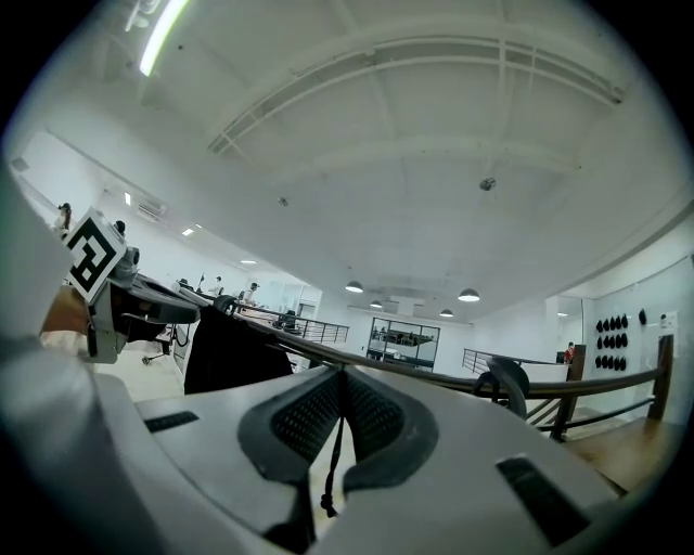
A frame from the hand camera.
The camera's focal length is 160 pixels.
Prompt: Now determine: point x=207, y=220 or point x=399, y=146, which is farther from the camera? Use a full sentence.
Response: As for point x=207, y=220 and point x=399, y=146, the farther away is point x=207, y=220.

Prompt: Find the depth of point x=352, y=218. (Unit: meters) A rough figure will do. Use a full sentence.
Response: The distance between the lens and point x=352, y=218 is 3.3 m.

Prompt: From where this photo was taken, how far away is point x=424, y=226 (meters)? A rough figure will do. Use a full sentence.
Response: Point x=424, y=226 has a depth from the camera of 3.0 m.

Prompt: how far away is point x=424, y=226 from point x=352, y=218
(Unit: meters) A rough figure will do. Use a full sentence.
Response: Measured in 3D, the distance from point x=352, y=218 to point x=424, y=226 is 1.5 m.

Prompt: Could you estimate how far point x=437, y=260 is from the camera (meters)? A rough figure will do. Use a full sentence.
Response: Along the camera's viewing axis, point x=437, y=260 is 3.8 m out.

